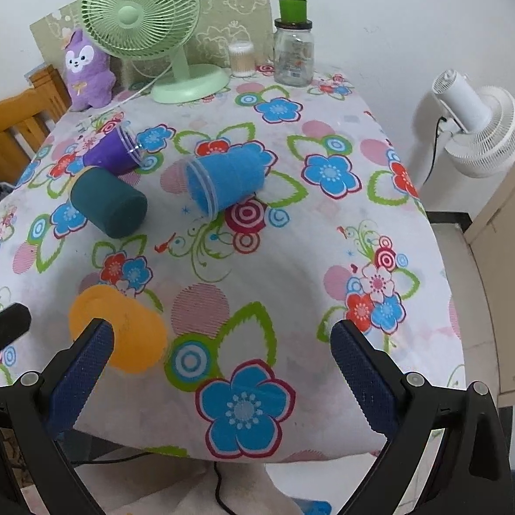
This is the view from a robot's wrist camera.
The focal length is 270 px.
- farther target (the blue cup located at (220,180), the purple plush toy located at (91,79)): the purple plush toy
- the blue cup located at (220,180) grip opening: 59 millimeters
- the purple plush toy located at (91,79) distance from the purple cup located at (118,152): 334 millimeters
